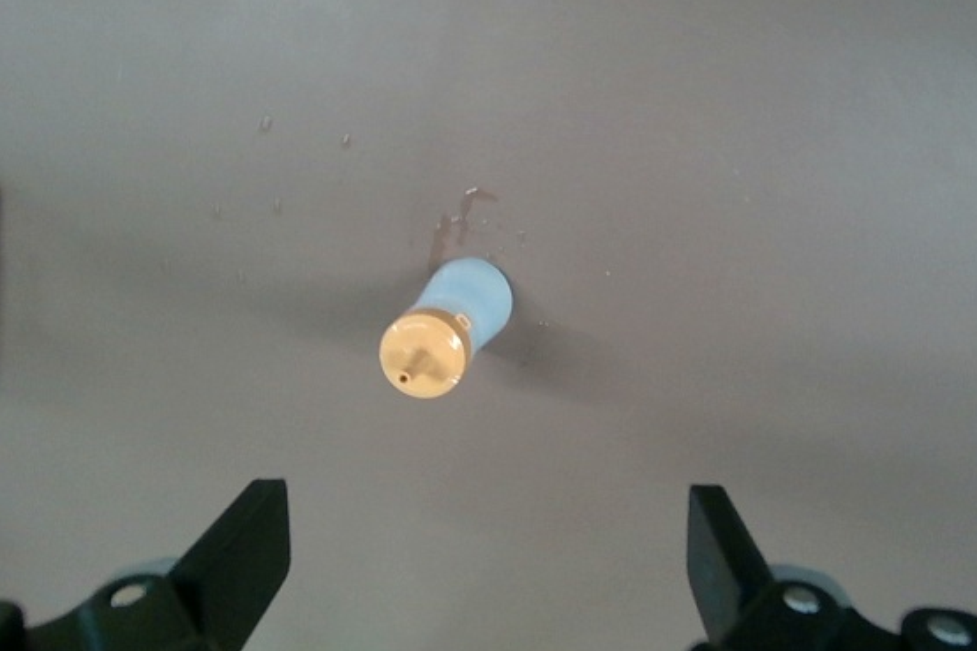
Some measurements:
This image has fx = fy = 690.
Q1. Exercise: find the lateral displacement from the fingertips to the upright bottle located at x=443, y=336. Give it in millimetres. A rough figure will do. Return JSON. Count right as positive.
A1. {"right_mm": -44}

Q2. What's the remaining forward stroke to the upright bottle located at x=443, y=336? Give it in millimetres. A rough figure will do. Return JSON.
A2. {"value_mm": 246}

